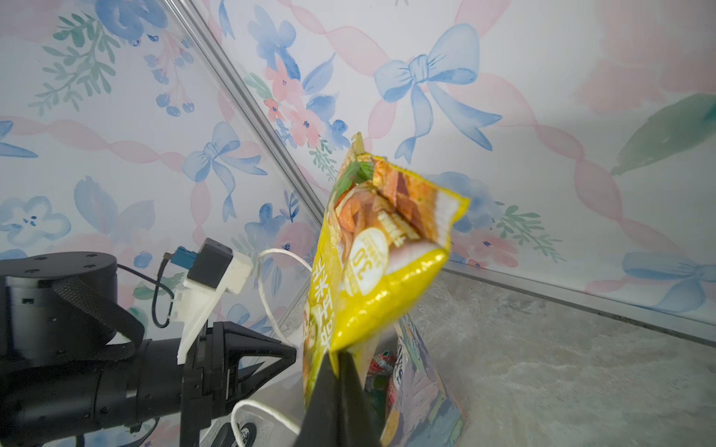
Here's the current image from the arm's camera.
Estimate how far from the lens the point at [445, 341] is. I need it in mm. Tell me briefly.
446 millimeters, roughly.
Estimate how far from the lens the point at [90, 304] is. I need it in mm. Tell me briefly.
171 millimeters, roughly.
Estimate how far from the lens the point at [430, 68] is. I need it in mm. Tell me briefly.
320 millimeters, roughly.
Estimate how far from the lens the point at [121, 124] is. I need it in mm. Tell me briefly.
442 millimeters, roughly.
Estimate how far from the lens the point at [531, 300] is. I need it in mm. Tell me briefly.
426 millimeters, roughly.
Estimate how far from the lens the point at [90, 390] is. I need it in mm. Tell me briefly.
184 millimeters, roughly.
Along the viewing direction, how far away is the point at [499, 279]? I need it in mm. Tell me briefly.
It's 478 millimeters away.
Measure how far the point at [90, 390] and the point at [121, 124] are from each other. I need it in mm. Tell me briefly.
~431 millimeters
